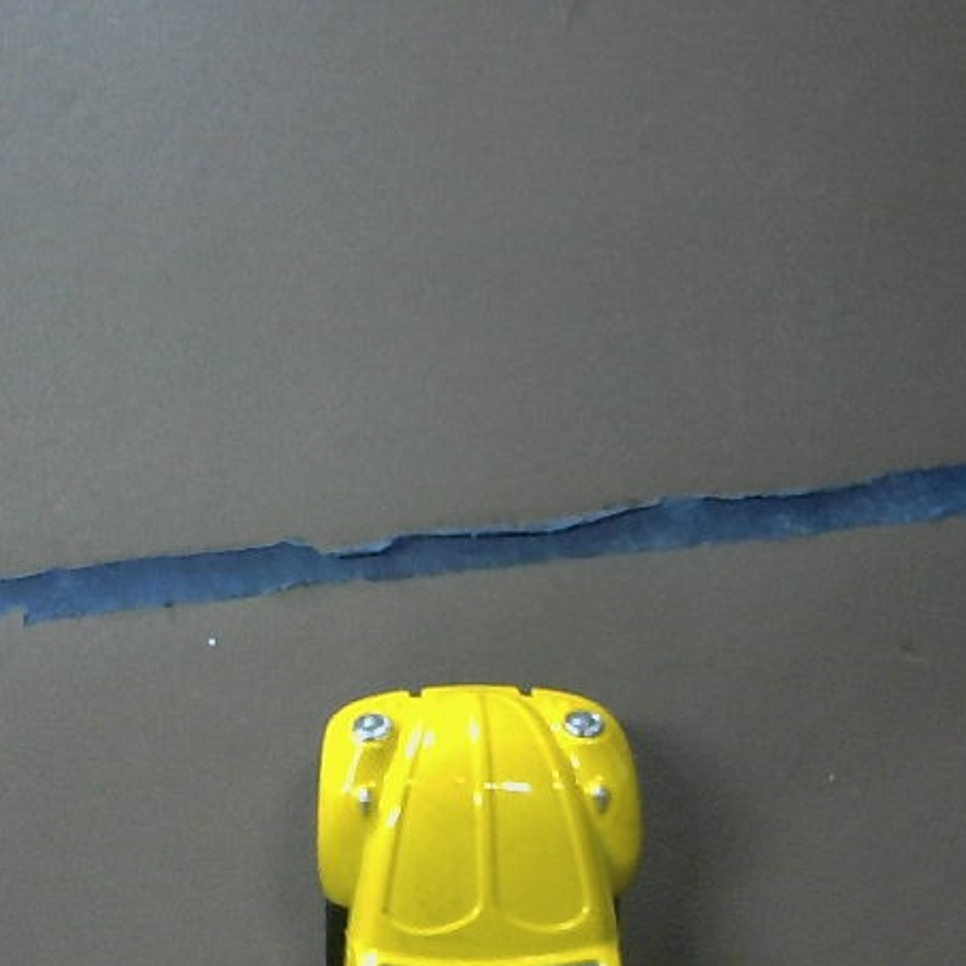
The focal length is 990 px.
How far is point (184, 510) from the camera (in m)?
0.18
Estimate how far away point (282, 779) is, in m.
0.17
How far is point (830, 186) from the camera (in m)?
0.19
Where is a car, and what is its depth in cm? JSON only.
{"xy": [480, 830], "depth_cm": 13.2}
